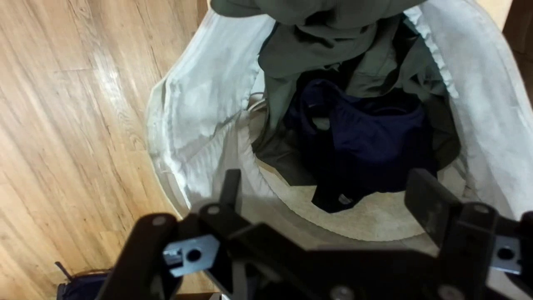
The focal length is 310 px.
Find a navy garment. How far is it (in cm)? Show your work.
Pixel: (370, 142)
Edges: (298, 150), (424, 108)
Apparent size = √((424 - 298)² + (150 - 108)²) = 133 px
Actual size ≈ 20.1 cm
Distance = focal length × actual size / apparent size = 310 × 20.1 / 133 = 46.8 cm
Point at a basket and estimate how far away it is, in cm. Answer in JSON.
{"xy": [208, 71], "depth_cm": 27.2}
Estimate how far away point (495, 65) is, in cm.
19.1
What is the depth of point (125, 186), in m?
1.299
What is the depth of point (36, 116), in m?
1.121
